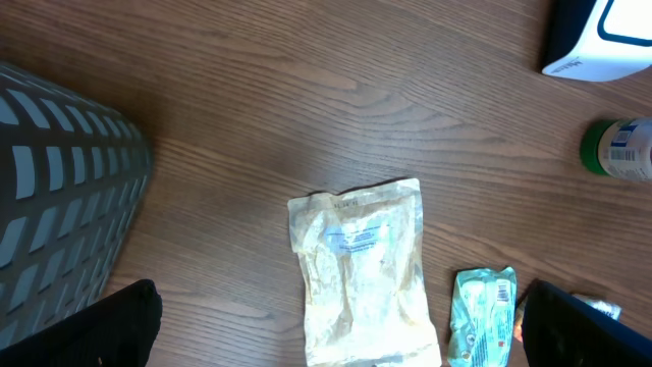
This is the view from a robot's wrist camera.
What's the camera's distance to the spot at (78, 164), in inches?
About 7.7in
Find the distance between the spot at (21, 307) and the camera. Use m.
About 0.189m
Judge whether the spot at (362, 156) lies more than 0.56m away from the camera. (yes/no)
No
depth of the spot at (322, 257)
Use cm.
About 36.4cm
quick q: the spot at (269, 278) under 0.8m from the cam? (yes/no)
Yes
